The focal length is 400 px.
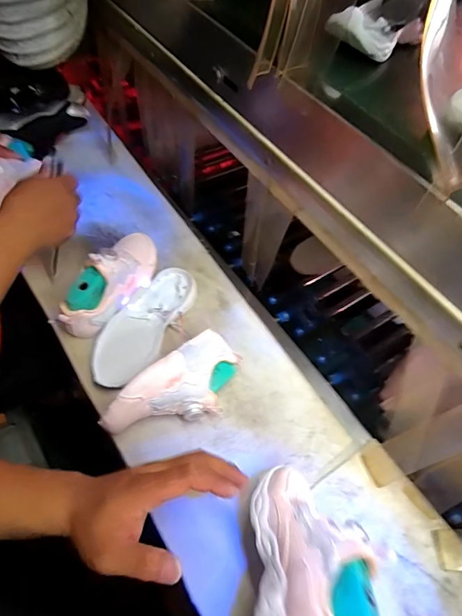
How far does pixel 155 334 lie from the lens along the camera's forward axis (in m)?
0.580

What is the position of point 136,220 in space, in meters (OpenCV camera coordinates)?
(-0.175, -0.162, 0.734)

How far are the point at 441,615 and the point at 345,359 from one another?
344 millimetres

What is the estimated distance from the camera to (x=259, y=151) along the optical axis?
20.31 inches

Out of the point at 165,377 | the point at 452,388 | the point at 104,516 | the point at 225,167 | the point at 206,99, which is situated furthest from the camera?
the point at 225,167

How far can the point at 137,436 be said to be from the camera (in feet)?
1.668

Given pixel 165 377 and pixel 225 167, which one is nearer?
pixel 165 377

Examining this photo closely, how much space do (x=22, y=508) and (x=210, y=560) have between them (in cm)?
21.1

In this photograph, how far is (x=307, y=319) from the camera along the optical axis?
71.0 centimetres

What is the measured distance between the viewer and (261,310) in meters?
0.687

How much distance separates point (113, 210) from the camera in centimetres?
74.5

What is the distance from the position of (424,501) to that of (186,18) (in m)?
0.877

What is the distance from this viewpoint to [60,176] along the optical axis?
1.802 ft

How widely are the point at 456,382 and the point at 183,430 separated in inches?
12.74

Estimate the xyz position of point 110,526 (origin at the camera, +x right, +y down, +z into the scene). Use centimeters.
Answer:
(-9.9, 18.0, 32.8)

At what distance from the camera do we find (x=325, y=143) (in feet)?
1.919

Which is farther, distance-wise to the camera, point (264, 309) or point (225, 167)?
point (225, 167)

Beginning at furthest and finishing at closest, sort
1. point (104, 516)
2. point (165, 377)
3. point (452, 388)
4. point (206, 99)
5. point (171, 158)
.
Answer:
point (171, 158), point (206, 99), point (165, 377), point (452, 388), point (104, 516)

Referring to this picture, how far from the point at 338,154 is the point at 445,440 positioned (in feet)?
1.387

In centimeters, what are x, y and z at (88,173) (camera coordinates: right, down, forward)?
(-27.8, -26.3, 78.0)

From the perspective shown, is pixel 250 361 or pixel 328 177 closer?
pixel 250 361

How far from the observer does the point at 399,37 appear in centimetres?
48.4

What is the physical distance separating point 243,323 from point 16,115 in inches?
23.27
